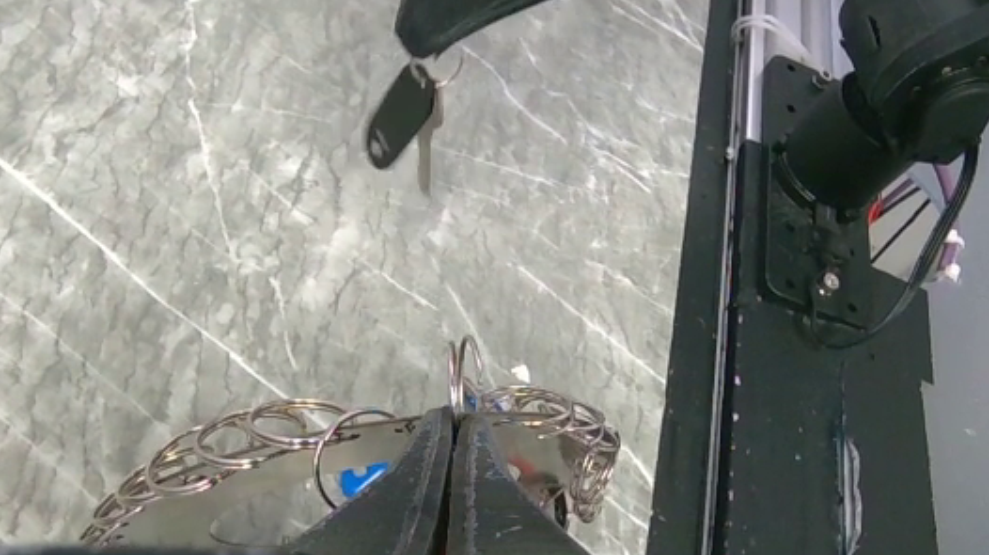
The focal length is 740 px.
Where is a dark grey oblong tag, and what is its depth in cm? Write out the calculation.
Pixel: (403, 113)
Edges: (371, 161), (428, 76)
Span in the image = √((428 − 371)² + (161 − 76)²) = 102 px
Actual span ≈ 3.9 cm
Distance = focal length × actual span / span in the image = 740 × 3.9 / 102 = 28.3 cm
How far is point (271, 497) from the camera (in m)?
0.288
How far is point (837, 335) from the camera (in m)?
0.404
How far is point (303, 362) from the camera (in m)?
0.316
